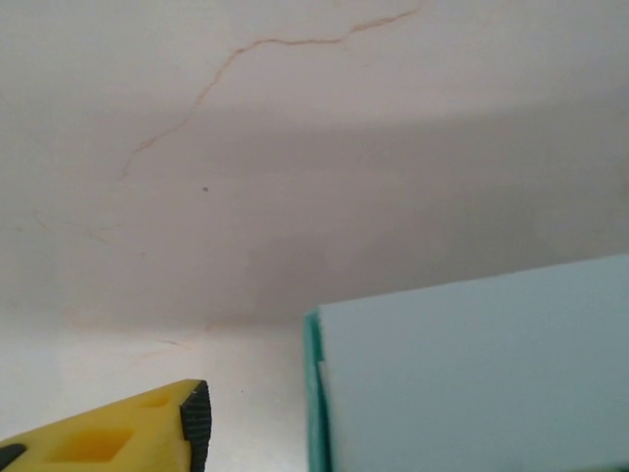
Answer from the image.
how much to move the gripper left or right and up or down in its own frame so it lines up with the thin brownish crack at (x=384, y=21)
Right: 3.1 centimeters, up: 8.3 centimeters
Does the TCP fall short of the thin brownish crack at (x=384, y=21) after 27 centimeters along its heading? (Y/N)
N
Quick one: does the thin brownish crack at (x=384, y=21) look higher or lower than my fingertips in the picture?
Higher
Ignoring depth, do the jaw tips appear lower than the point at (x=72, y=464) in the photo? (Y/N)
N
